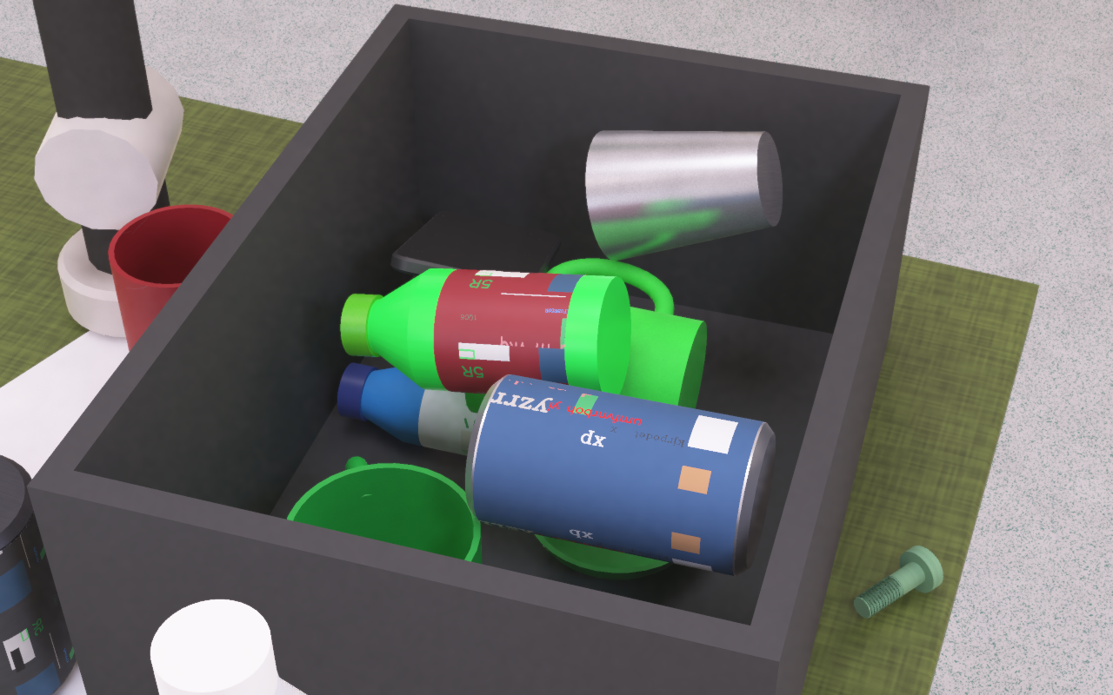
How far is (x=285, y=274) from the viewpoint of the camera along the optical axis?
33.34 inches

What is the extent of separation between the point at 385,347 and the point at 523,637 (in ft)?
0.685

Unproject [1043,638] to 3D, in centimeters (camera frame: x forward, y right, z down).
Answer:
(163.4, 46.7, 28.0)

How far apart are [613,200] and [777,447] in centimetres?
17.1

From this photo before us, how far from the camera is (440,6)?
101.06 inches

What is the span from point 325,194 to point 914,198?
4.708 feet

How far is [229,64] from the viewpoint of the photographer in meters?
2.440

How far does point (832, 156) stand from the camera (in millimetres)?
922

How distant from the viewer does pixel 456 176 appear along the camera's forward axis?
1.008 metres

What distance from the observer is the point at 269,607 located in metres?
0.672

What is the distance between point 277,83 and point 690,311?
4.941 ft

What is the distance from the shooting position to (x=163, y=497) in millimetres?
664

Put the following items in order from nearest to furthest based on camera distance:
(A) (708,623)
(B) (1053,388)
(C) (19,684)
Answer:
1. (A) (708,623)
2. (C) (19,684)
3. (B) (1053,388)

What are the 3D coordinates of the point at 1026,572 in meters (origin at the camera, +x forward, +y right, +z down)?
(1.698, 0.469, 0.225)

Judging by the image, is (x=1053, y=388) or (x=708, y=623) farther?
(x=1053, y=388)

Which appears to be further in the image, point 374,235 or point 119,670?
point 374,235

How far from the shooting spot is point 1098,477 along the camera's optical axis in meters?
1.801
